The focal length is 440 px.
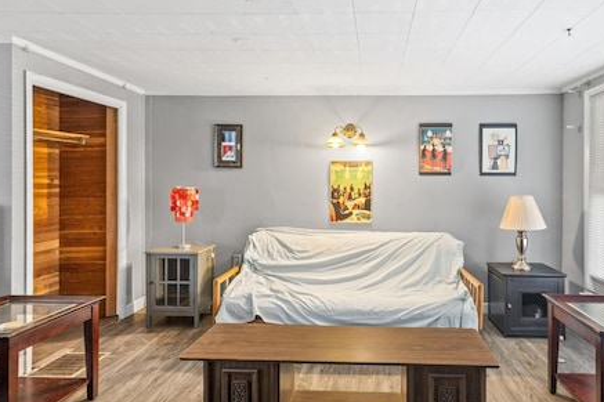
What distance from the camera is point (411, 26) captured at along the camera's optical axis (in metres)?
2.83

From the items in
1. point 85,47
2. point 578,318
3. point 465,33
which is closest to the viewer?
point 578,318

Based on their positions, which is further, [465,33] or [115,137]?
[115,137]

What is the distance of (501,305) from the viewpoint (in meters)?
4.06

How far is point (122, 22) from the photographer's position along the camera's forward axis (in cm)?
304

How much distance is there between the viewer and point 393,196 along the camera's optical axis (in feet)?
15.9

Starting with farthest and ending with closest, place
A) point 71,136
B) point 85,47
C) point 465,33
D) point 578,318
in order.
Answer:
point 71,136 > point 85,47 > point 465,33 > point 578,318

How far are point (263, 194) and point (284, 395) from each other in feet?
9.18

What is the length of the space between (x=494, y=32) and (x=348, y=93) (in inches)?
84.6

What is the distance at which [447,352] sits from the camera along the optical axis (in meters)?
2.29

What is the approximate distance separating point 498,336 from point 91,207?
4.36 meters

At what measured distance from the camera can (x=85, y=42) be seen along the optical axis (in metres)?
3.49

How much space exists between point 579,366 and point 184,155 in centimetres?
446

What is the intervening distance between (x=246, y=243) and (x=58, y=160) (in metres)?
2.14

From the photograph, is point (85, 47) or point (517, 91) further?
point (517, 91)

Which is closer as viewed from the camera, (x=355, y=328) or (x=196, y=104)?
(x=355, y=328)

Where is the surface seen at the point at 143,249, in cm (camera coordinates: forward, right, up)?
(523, -178, -55)

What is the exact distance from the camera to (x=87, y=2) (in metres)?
2.72

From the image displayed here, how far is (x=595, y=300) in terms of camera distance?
9.02 ft

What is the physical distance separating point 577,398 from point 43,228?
5.03 meters

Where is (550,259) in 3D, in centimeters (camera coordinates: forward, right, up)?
(455, 278, -65)

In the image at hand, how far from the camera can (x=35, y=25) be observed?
10.4 feet

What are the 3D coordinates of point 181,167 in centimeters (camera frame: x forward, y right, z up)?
(522, -135, 38)
